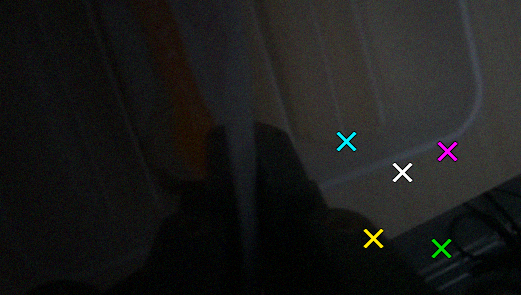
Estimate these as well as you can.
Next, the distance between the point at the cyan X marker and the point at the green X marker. Approximately 969 mm
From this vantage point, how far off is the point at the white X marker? Approximately 327 mm
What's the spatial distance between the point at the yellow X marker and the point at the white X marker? Approximately 270 mm
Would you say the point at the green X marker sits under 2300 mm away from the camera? Yes
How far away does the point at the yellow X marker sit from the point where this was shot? Approximately 71 mm
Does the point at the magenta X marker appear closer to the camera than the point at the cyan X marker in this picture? No
